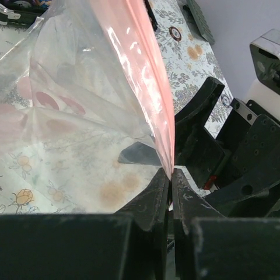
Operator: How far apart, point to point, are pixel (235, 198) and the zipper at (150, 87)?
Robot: 106 mm
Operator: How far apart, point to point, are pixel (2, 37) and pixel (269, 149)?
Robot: 366 mm
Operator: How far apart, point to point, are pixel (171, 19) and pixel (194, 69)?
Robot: 139 mm
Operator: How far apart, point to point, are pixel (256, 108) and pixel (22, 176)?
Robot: 277 mm
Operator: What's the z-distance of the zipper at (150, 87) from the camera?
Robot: 105 mm
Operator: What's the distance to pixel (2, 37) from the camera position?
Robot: 363 mm
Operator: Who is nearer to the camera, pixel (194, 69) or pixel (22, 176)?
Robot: pixel (22, 176)
